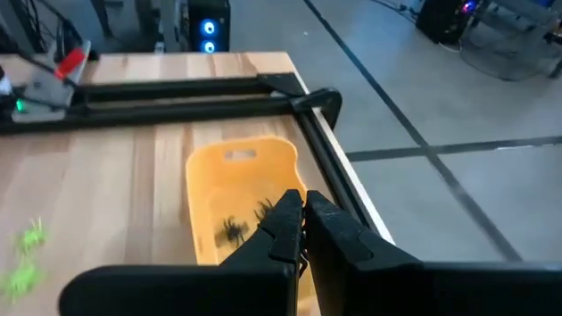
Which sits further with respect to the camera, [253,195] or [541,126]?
[541,126]

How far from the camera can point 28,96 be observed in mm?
338

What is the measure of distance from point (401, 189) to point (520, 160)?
889mm

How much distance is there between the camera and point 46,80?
1.182ft

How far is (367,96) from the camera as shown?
80.10 inches

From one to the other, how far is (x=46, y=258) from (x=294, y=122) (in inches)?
11.70

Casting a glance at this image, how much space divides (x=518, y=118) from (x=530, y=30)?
91.8cm

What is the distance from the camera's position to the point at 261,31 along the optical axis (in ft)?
8.544

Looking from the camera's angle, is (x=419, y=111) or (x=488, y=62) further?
(x=488, y=62)

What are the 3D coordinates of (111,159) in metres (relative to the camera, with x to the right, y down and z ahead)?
(-0.188, 0.001, 0.320)

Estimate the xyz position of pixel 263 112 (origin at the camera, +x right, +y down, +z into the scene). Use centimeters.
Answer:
(-2.4, -6.3, 39.7)

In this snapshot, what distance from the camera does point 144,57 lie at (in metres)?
0.479

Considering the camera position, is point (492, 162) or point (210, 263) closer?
point (210, 263)

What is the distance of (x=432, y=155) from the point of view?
166.9 cm

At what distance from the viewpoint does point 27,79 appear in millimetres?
395

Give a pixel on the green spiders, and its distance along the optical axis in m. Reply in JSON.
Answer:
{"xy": [22, 280], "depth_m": 0.224}

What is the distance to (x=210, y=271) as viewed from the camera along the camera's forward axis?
0.116 ft

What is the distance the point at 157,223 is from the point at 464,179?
1702 mm
